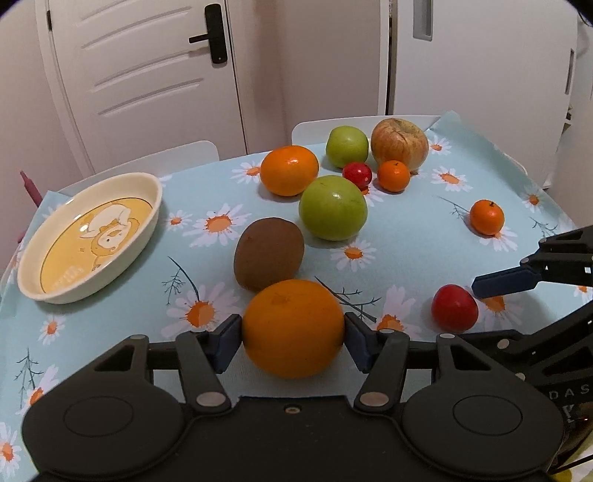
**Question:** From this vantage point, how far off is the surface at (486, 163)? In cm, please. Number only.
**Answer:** 31.5

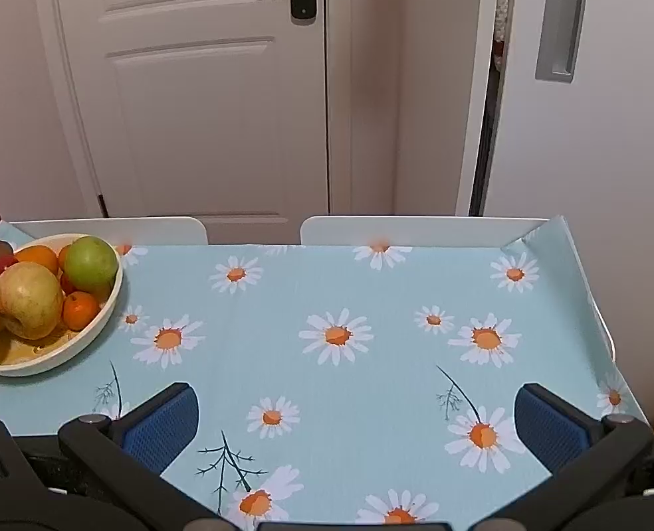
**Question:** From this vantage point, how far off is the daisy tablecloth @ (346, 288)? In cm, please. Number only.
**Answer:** 48.3

